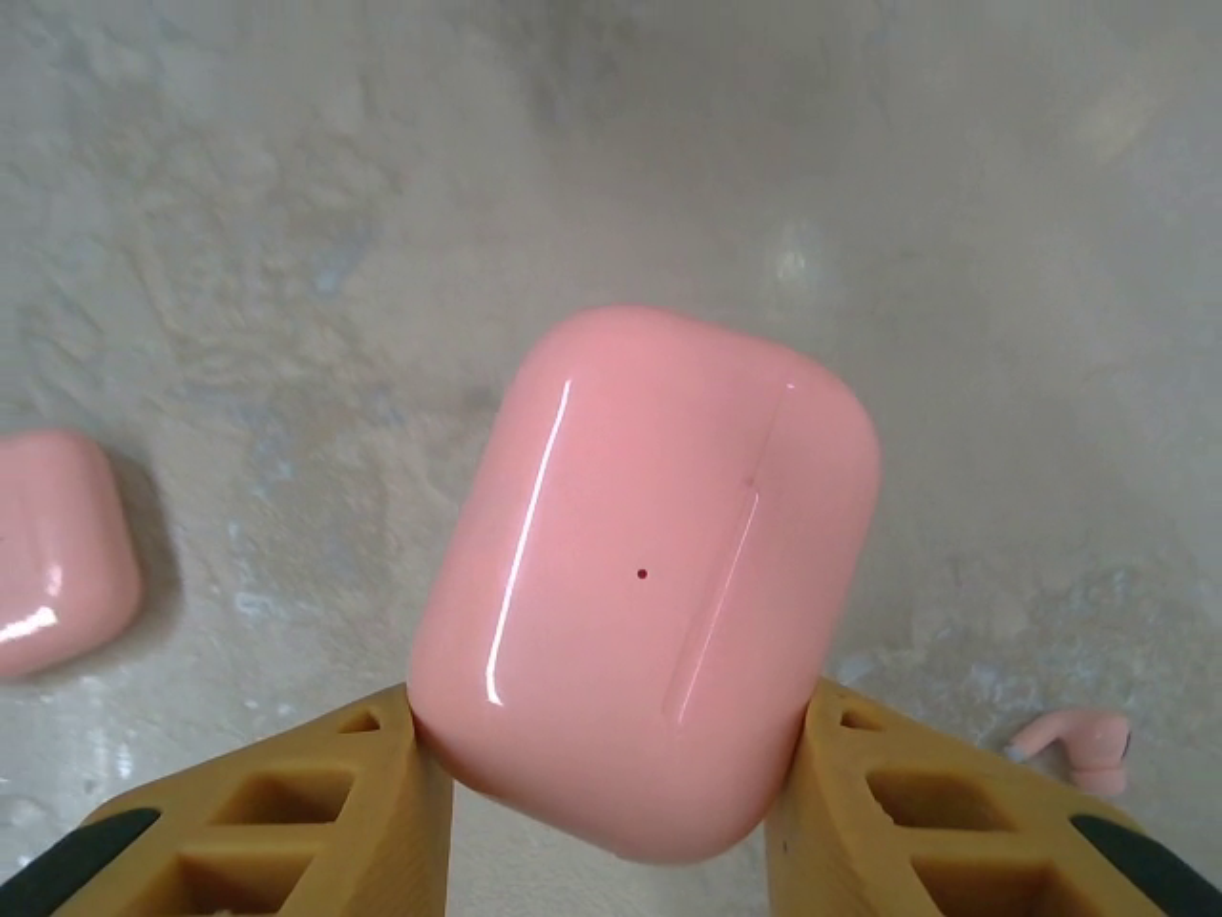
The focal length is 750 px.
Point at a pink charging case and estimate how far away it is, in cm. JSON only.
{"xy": [642, 583], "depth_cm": 7.7}
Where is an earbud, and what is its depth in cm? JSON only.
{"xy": [1093, 736], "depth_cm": 20.0}
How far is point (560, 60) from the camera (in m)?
0.286
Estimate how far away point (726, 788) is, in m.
0.075
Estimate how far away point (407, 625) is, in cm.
20.1
